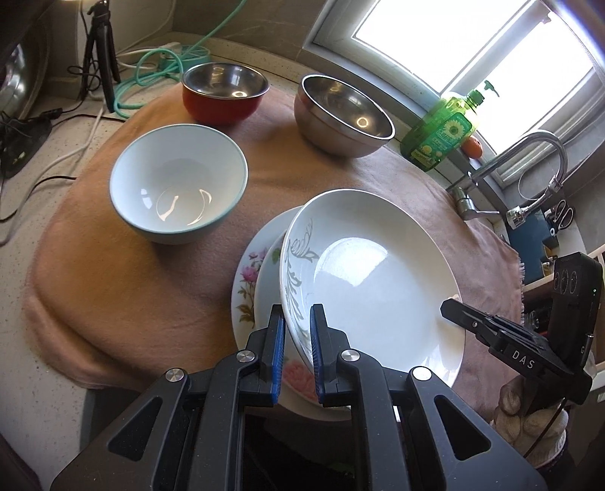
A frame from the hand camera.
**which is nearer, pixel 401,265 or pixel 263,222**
pixel 401,265

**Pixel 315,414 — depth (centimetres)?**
14.7cm

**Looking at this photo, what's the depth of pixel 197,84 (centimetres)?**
22.2cm

